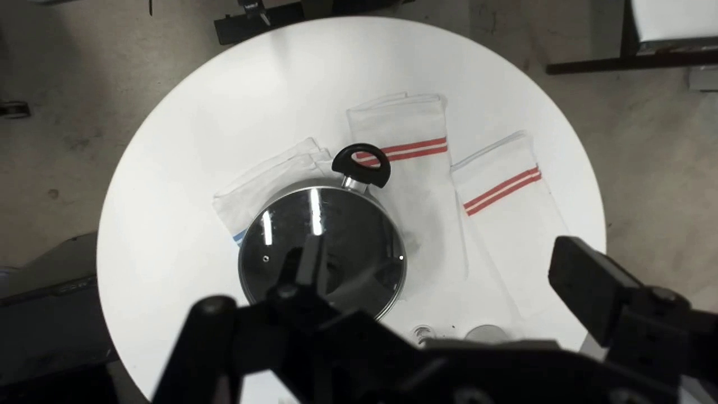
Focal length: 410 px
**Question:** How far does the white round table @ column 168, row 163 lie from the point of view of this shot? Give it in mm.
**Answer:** around 684mm

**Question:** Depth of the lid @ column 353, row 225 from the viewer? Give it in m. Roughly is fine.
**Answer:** around 0.63m

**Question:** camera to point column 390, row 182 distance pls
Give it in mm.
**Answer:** around 702mm

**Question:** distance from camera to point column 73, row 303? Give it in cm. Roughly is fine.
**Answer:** around 107cm

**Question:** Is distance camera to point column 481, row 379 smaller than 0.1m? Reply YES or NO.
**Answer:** YES

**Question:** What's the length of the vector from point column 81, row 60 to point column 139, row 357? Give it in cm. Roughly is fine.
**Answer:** around 109cm

